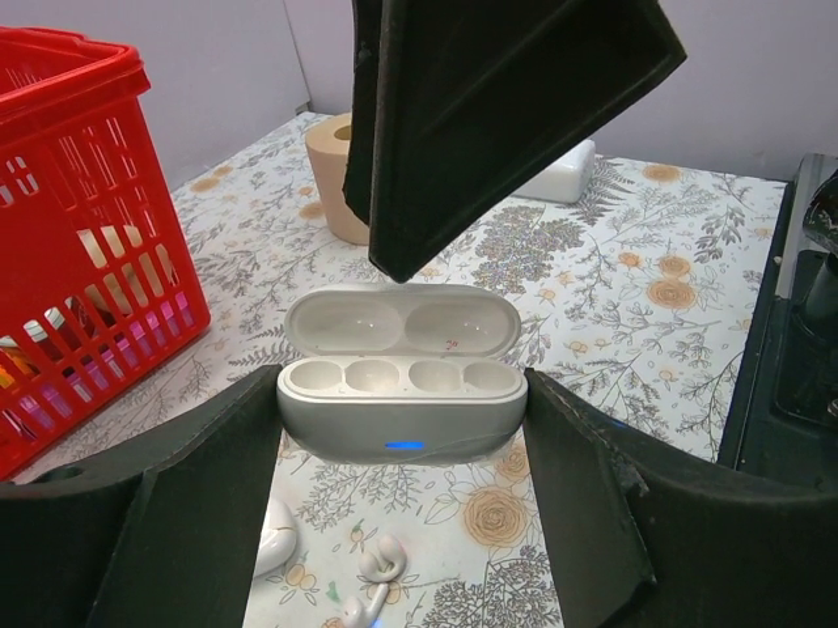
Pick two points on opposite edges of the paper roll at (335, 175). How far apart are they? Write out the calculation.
Real size: about 12.7 cm
Edges: (326, 121), (346, 241)
Size in pixels = sqrt((346 - 326)^2 + (241 - 121)^2) = 122 px
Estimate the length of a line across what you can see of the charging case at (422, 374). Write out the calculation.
Real size: about 6.3 cm
Edges: (280, 374), (521, 374)
Size in pixels = 521 - 280 = 241 px
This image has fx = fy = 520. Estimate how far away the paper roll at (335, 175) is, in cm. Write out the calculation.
Depth = focal length * real size / size in pixels = 520 * 12.7 / 122 = 54.1 cm
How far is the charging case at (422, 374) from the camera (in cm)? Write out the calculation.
Depth = focal length * real size / size in pixels = 520 * 6.3 / 241 = 13.6 cm
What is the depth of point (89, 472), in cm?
7.5
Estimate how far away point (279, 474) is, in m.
0.365
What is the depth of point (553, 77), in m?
0.113
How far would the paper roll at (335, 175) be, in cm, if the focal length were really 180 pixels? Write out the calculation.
Depth = focal length * real size / size in pixels = 180 * 12.7 / 122 = 18.7 cm
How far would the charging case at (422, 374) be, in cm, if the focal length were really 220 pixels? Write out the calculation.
Depth = focal length * real size / size in pixels = 220 * 6.3 / 241 = 5.8 cm
